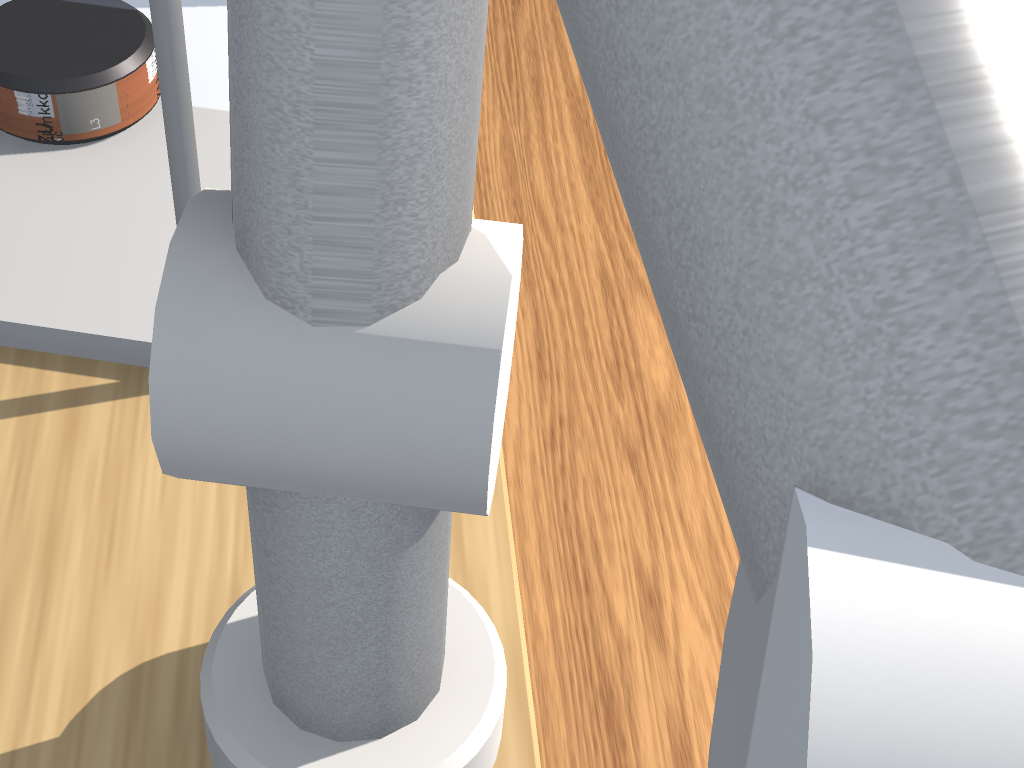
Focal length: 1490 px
What's the z-distance of the point at column 372, row 759 from the camera?
[1] 0.44 meters [2] 0.29 meters
1
Of the point at column 541, row 713 and the point at column 591, row 410, which sits deeper in the scene?
[1] the point at column 541, row 713 [2] the point at column 591, row 410
2
Find the distance between the point at column 654, row 347 and the camera.
[1] 1.03 meters [2] 0.66 meters [3] 1.63 meters
3
